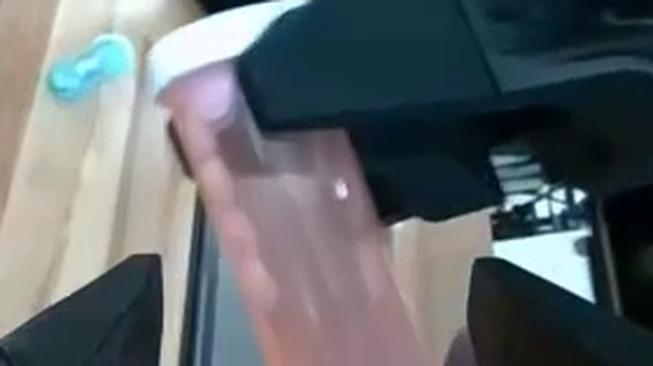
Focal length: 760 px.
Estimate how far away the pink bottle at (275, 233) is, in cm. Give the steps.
Physical size: about 2.5 cm
Opposite edges: (224, 253), (369, 199)
Size in the image = sqrt((369 - 224)^2 + (253 - 199)^2) = 155 px
Distance from the camera = focal length * physical size / size in the image = 760 * 2.5 / 155 = 12.3 cm
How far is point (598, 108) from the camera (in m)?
0.13
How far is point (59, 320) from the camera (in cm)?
8.1
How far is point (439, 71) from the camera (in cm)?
11.8
